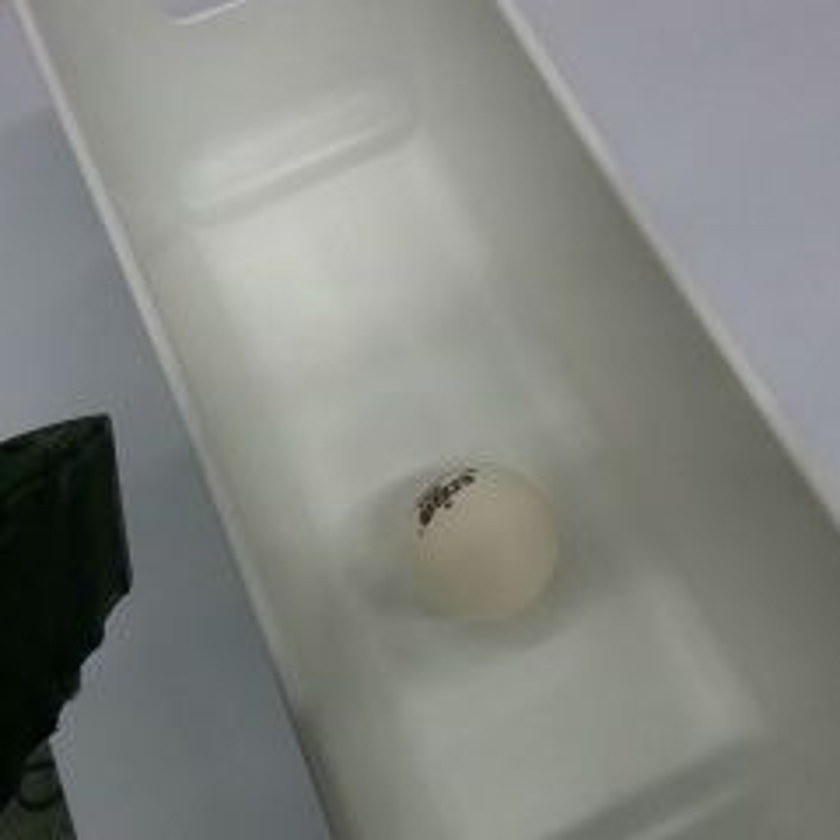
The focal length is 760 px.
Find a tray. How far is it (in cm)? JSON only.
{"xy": [663, 316], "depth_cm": 15.1}
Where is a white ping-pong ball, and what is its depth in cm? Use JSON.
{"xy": [484, 540], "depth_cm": 18.4}
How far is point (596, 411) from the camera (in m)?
0.223
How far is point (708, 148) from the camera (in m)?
0.252
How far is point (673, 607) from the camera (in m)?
0.210
